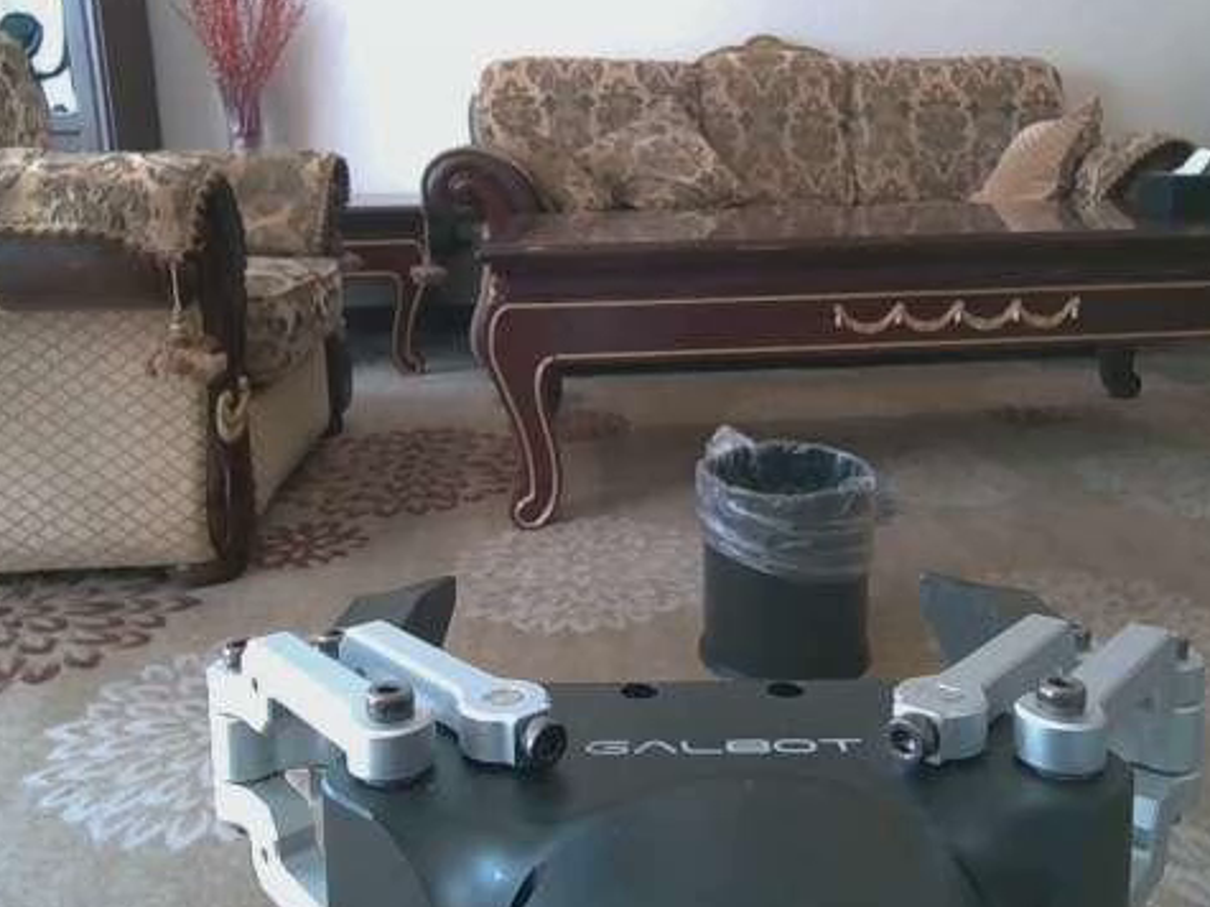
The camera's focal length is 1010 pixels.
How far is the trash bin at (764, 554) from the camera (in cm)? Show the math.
Real span: about 20.6 cm
Endpoints: (704, 554), (869, 554)
Span in the image = 869 - 704 = 165 px
Distance from the camera = focal length * real span / span in the image = 1010 * 20.6 / 165 = 126.1 cm
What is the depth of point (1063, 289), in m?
1.800
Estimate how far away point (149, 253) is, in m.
1.318
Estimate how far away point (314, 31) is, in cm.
354.8
